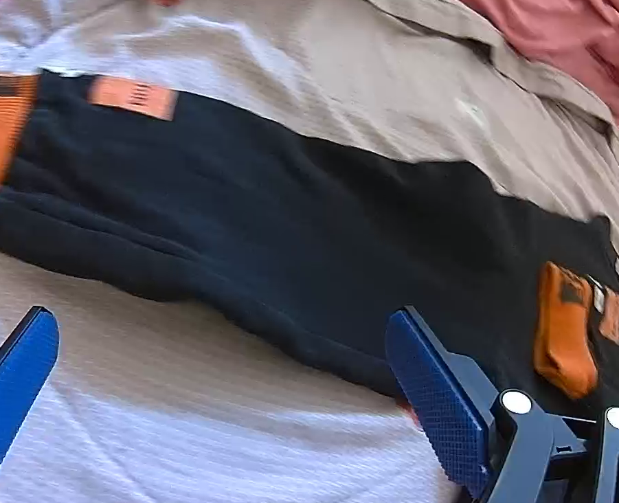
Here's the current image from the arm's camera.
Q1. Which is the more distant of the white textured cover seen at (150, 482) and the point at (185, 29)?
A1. The point at (185, 29).

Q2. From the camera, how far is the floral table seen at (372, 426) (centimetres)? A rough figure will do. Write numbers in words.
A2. Not in frame.

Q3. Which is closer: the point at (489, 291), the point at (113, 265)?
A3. The point at (113, 265).

